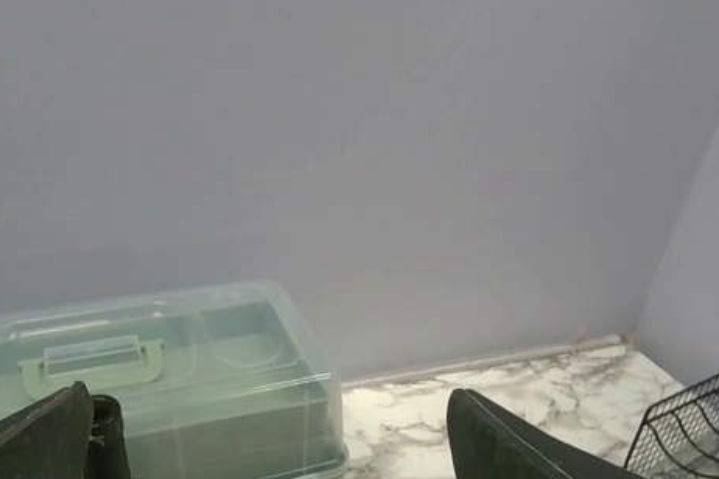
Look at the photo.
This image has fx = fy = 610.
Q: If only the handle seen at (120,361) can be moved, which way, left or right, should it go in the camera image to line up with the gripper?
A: right
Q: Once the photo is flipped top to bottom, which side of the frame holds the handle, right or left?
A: left
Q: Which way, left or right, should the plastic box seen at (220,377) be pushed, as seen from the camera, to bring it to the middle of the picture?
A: right
